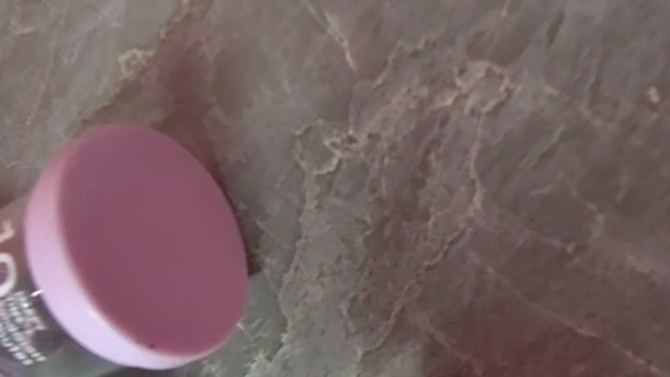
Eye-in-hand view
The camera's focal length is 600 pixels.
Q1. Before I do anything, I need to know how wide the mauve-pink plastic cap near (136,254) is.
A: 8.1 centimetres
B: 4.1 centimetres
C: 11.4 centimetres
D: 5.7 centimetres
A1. B

